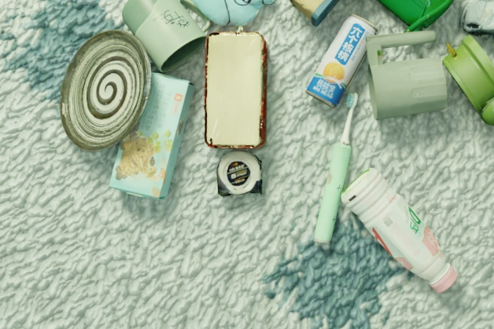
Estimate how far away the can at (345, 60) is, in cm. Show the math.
Endpoints: (364, 18), (319, 99)
Physical size ≈ 13.7 cm
Size in the image = √((364 − 319)² + (99 − 18)²) = 93 px
Focal length ≈ 720 px
Distance = focal length × physical size ÷ size in the image = 720 × 13.7 ÷ 93 = 106.1 cm
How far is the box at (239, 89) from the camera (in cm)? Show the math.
Endpoints: (235, 31), (235, 149)
Physical size ≈ 16.9 cm
Size in the image = 149 − 31 = 118 px
Distance = focal length × physical size ÷ size in the image = 720 × 16.9 ÷ 118 = 103.1 cm
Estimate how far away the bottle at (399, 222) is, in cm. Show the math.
Endpoints: (353, 180), (451, 285)
Physical size ≈ 20.5 cm
Size in the image = √((451 − 353)² + (285 − 180)²) = 144 px
Distance = focal length × physical size ÷ size in the image = 720 × 20.5 ÷ 144 = 102.5 cm
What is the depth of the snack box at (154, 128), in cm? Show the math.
Endpoints: (170, 76), (136, 196)
Physical size ≈ 18.0 cm
Size in the image = √((170 − 136)² + (196 − 76)²) = 125 px
Distance = focal length × physical size ÷ size in the image = 720 × 18.0 ÷ 125 = 103.7 cm
